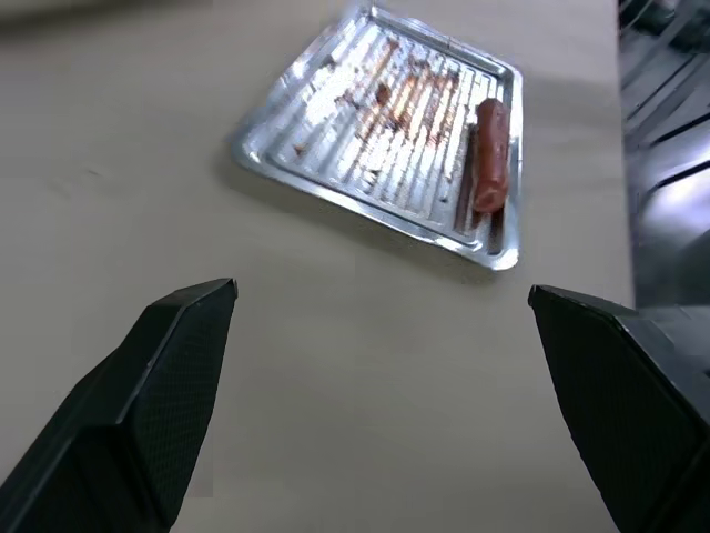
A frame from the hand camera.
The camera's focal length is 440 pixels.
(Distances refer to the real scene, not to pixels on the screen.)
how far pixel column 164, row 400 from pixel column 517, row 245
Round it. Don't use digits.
twenty-three centimetres
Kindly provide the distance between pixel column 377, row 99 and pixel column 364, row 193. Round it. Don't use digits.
ten centimetres
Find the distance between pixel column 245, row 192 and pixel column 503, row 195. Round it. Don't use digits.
fifteen centimetres
